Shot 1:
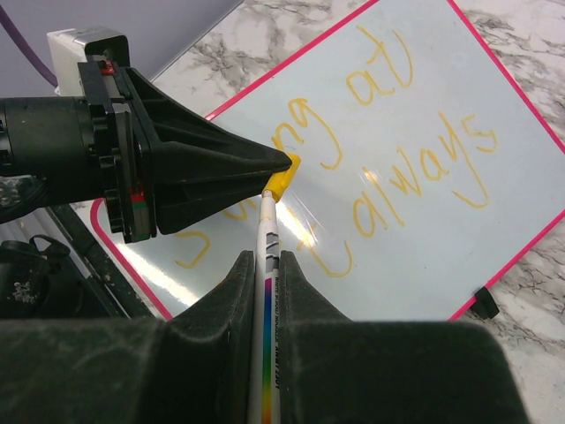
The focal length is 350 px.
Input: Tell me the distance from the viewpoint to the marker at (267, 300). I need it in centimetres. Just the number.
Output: 11.6
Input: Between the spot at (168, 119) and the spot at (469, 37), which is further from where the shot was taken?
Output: spot at (469, 37)
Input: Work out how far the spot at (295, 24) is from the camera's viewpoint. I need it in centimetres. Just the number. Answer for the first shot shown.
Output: 60.0
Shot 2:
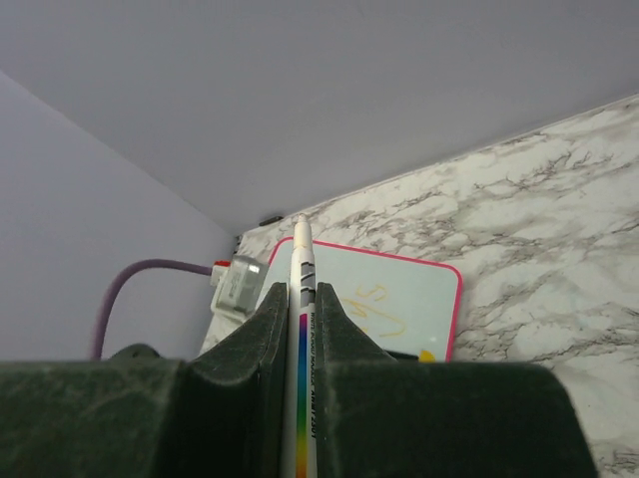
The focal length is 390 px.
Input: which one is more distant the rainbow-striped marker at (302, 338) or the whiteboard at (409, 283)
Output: whiteboard
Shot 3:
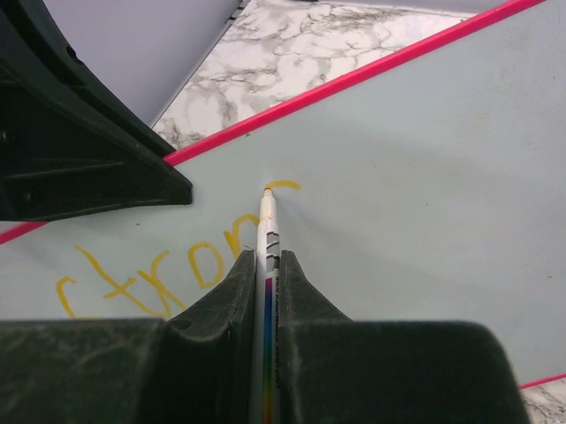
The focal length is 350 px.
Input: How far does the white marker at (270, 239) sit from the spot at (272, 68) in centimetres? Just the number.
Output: 50.1
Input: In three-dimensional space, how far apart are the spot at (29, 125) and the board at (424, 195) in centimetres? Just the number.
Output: 19.0
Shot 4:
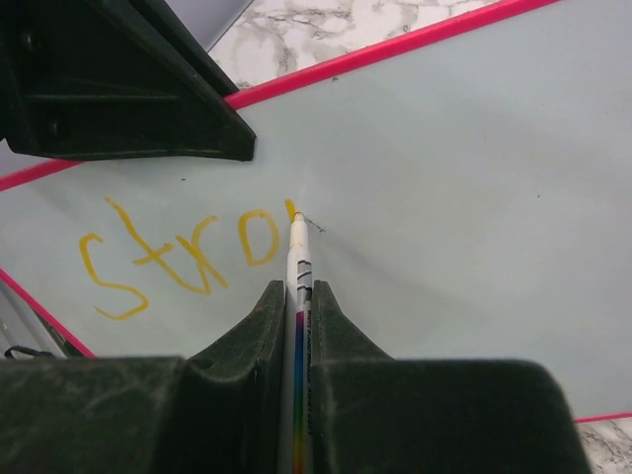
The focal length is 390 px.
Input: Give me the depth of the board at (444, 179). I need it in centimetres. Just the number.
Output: 16.9
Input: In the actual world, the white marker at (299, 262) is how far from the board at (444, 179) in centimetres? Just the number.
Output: 7.3
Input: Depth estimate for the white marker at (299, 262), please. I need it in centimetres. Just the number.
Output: 15.3
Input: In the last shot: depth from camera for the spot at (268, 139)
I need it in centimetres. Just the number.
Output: 15.9
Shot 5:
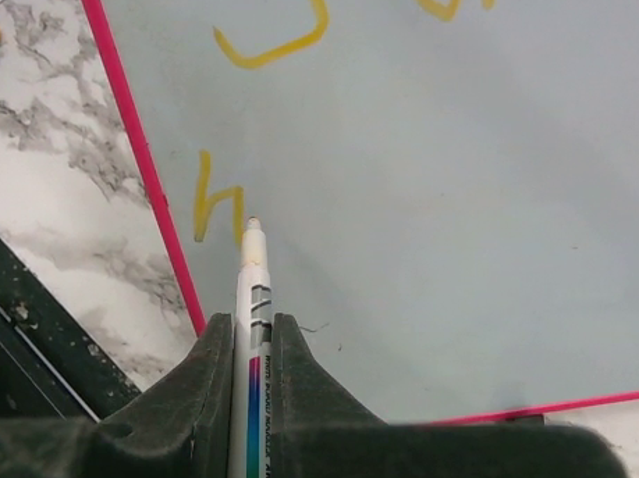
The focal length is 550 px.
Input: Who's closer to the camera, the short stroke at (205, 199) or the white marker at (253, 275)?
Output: white marker
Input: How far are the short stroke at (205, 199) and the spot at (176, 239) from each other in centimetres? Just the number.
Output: 2.2
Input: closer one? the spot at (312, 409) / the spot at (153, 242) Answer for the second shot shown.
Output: spot at (312, 409)
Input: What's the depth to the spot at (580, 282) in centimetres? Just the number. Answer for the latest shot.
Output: 24.3
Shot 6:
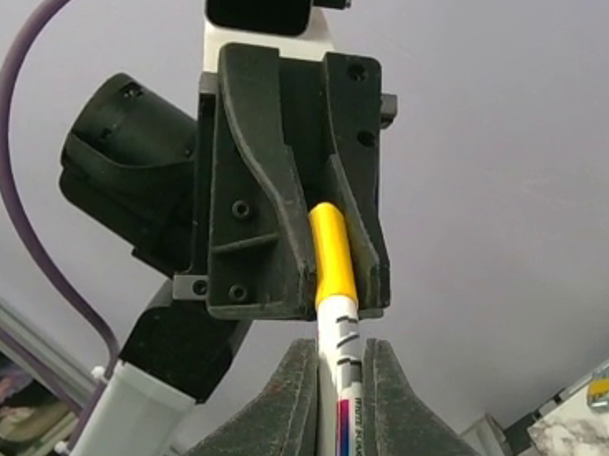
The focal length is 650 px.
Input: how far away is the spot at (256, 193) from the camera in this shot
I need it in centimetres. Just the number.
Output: 23.8
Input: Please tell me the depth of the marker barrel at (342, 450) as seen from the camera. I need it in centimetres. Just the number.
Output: 11.0
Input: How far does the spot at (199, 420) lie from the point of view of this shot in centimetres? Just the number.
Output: 75.8
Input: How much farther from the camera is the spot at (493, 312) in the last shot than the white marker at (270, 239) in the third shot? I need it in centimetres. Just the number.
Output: 56.0
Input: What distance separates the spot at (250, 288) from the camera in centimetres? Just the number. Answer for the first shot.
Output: 11.3
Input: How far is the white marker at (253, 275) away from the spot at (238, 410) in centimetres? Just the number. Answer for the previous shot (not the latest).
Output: 5.1
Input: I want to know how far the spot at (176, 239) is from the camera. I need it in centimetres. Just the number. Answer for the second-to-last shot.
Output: 21.0
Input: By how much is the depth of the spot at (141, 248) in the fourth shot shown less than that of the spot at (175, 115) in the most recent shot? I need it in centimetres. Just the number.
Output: 13.4
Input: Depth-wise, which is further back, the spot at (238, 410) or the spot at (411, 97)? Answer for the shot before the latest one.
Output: spot at (411, 97)
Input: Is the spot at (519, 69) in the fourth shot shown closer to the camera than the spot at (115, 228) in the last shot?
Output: yes
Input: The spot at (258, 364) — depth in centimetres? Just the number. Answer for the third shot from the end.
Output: 7.2
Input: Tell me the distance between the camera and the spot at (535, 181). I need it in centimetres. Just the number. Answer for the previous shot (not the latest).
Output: 21.3
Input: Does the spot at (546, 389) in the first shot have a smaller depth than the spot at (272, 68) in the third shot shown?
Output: yes
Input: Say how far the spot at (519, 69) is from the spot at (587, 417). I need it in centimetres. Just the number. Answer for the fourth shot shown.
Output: 27.4
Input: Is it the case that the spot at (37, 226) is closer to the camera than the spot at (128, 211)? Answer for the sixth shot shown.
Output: no
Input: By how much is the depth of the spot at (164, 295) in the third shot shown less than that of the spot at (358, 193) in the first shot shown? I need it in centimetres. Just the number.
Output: 11.7
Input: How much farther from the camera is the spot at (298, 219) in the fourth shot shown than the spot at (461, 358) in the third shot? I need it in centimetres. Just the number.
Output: 14.4
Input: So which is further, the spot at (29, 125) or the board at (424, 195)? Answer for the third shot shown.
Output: board at (424, 195)
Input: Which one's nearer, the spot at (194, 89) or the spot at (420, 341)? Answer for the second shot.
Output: spot at (420, 341)
